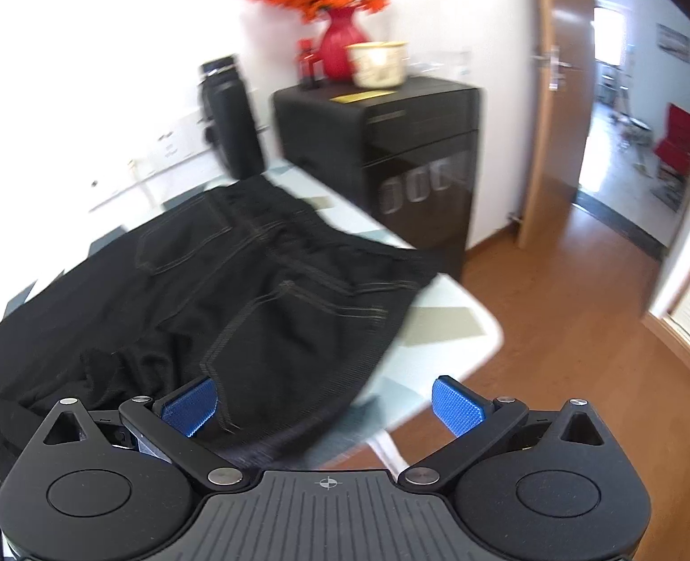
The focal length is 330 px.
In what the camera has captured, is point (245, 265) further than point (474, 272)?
No

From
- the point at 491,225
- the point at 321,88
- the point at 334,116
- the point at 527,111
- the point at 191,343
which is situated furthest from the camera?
the point at 491,225

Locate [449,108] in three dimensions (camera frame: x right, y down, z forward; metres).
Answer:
(0.185, -0.302, 0.510)

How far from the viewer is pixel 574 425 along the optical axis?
0.070m

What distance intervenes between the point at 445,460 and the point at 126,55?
71.9 centimetres

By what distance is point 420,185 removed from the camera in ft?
1.898

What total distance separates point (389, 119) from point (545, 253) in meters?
1.367

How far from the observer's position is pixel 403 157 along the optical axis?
516mm

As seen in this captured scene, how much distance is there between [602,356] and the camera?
1.009 meters

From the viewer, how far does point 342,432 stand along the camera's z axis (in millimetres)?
254

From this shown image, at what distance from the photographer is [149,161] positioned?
555 millimetres

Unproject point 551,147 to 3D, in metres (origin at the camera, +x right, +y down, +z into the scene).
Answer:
(0.910, -0.590, 1.182)

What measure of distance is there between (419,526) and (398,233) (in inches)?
23.28

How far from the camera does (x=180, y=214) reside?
49.1 centimetres

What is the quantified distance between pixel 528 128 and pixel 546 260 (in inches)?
24.76

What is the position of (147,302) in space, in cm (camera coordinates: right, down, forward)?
(-25.7, 2.7, 38.2)

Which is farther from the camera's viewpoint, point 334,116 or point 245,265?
point 334,116

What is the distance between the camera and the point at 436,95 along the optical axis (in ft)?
1.577

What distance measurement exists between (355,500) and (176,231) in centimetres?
50.5

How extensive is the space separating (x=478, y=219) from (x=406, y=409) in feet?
4.034

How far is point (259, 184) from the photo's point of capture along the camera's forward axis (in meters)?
0.522

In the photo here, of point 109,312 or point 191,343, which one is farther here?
point 109,312

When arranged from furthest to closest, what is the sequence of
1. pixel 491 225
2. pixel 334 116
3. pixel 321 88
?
1. pixel 491 225
2. pixel 321 88
3. pixel 334 116
